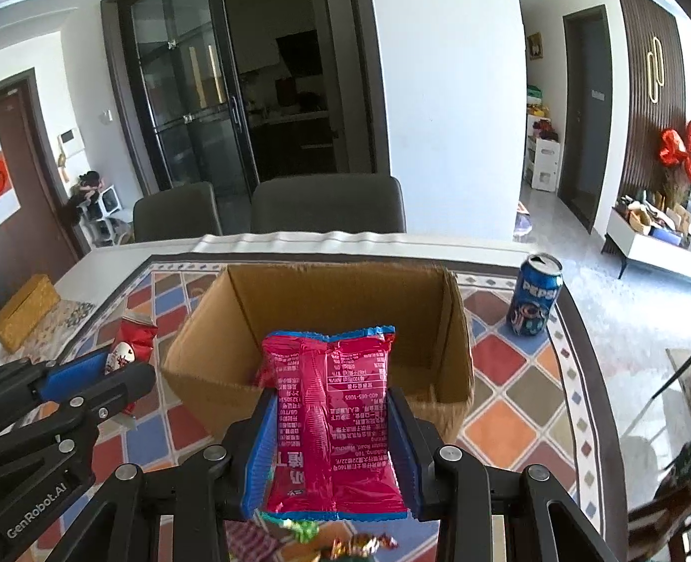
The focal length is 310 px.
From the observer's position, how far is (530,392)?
1.009 ft

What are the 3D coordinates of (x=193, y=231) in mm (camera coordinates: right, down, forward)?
(-466, -161, 862)

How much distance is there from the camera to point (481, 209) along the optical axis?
129.1 centimetres

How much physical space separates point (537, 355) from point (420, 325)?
192 millimetres

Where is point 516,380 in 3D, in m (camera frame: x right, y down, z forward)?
(0.214, 0.117, 0.326)

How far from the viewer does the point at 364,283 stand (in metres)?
0.29

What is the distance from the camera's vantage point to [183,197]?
84.5cm

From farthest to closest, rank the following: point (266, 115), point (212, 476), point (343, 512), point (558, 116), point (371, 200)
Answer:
1. point (266, 115)
2. point (558, 116)
3. point (371, 200)
4. point (343, 512)
5. point (212, 476)

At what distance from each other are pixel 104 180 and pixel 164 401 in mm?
2121

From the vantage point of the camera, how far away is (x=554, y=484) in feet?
0.17

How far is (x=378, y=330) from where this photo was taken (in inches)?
4.77

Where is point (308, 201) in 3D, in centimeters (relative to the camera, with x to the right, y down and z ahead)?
(-8.4, -18.6, 69.6)

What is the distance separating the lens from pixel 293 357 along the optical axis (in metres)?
0.11

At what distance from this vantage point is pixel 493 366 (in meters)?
0.35

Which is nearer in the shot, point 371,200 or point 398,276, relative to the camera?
point 398,276

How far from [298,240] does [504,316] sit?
44.4 cm

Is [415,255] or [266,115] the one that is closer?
[415,255]

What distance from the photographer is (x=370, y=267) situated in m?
0.28

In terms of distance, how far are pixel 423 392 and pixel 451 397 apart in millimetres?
101

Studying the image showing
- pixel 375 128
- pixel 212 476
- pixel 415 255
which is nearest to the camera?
pixel 212 476

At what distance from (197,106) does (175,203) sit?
941mm

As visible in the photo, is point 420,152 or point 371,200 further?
point 420,152

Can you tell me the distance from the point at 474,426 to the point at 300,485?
261mm
